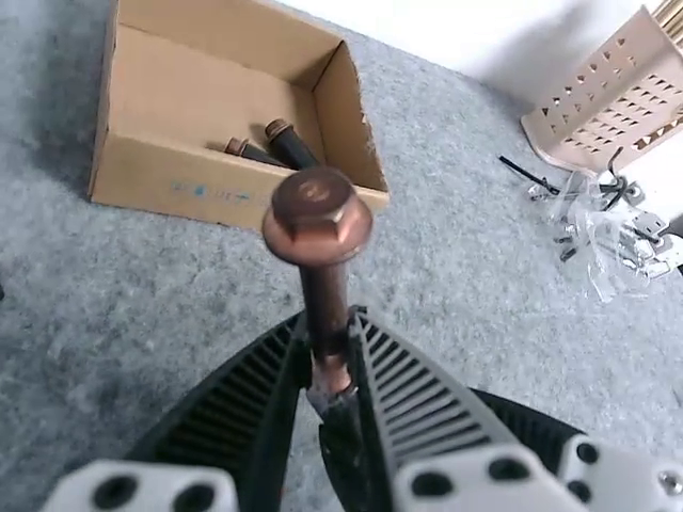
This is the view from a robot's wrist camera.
> In this picture, how far from the camera is the copper bolt at (317, 219) (m)?
~0.090 m
> Between the point at (52, 229) and the beige rack at (614, 101), how much farther out is the latter (m)?
~0.279 m
> Work out how far the copper bolt at (317, 219) is from the point at (247, 457). (in m)
~0.044 m
> By how much does the camera's distance to the point at (26, 405) exceed its distance to the point at (331, 395) (m)?
~0.043 m
> Could you estimate how far the point at (346, 203) is from the camera (m)?
~0.091 m
> If I drew a straight line from the beige rack at (614, 101) to the point at (561, 383), how long would it be (m)?
~0.310 m
